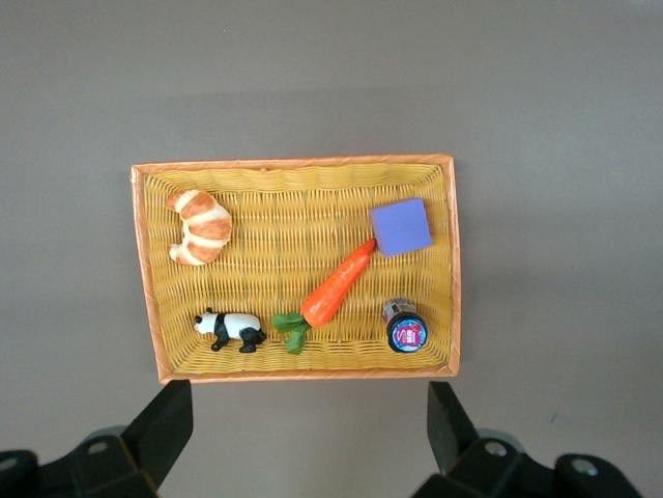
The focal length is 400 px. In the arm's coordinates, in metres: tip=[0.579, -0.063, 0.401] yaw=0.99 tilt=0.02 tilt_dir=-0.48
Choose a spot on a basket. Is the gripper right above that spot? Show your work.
Basket: at (297, 212)
Spot straight below the gripper: (327, 267)
Error right in the picture ≈ -0.038 m
Error up in the picture ≈ 0.077 m
Picture right, in the arm's axes = (cos(yaw), sin(yaw)) = (cos(0.99), sin(0.99)) = (0.549, 0.836)
Picture up, in the arm's axes = (-sin(yaw), cos(yaw)) = (-0.836, 0.549)
Move = error right × picture right + error up × picture up = -0.038 × (0.549, 0.836) + 0.077 × (-0.836, 0.549) = (-0.085, 0.011) m
Goal = tip + move = (0.579, -0.063) + (-0.085, 0.011) = (0.494, -0.052) m
Length of the move = √((-0.085)² + 0.011²) = 0.086 m
Lined up (within 0.02 m)? 0.086 ≥ 0.02, so no
